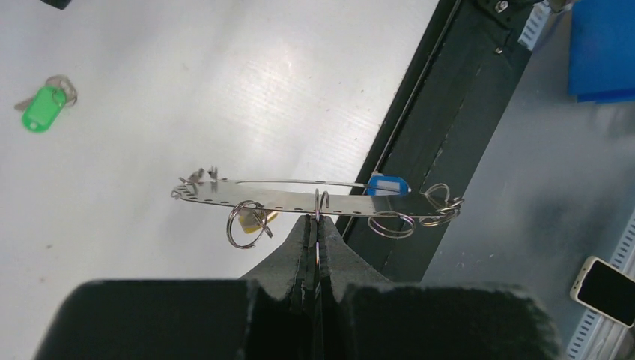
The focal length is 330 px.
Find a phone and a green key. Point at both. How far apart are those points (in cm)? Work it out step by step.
Phone: pixel (603, 290), depth ≈ 54.6 cm
Green key: pixel (43, 110), depth ≈ 30.5 cm
Difference in the image plane ≈ 78.6 cm
Depth difference = 54.6 - 30.5 = 24.1 cm
Straight-line distance = √(difference in the image plane² + depth difference²) = √(78.6² + 24.1²) = 82.2 cm
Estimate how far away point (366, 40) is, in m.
0.39
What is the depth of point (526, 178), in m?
0.48
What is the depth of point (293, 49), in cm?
36.6
